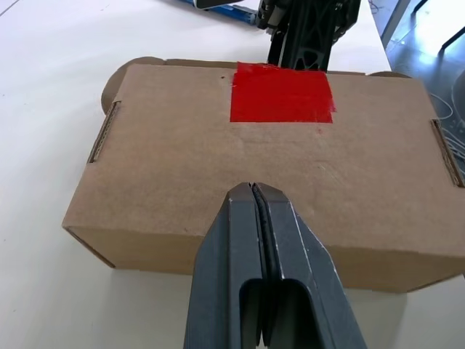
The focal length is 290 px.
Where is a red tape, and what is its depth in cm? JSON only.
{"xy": [270, 94], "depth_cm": 13.4}
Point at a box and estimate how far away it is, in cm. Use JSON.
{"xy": [370, 178], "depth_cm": 10.8}
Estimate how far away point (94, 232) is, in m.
0.101
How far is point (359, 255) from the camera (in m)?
0.100
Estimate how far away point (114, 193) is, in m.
0.106
